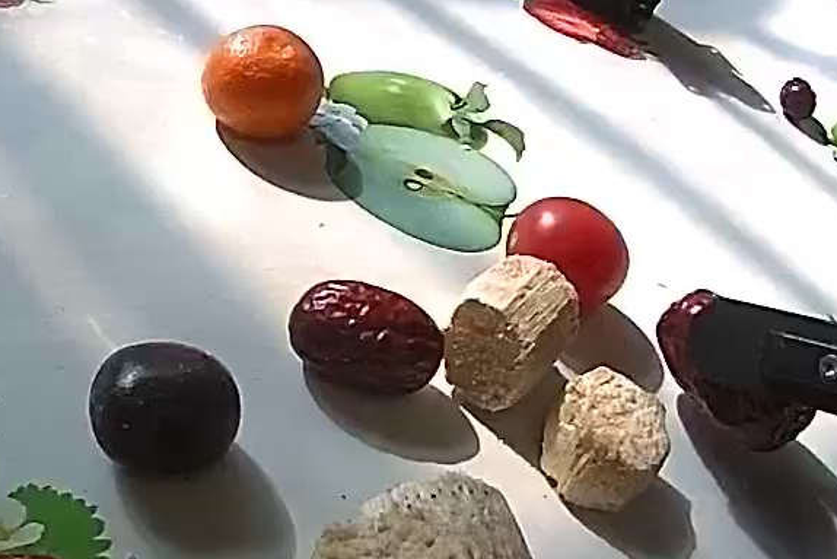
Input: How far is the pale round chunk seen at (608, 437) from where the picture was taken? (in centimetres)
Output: Roughly 18 centimetres
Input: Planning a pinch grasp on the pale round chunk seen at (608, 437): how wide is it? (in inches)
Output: Roughly 1 inch
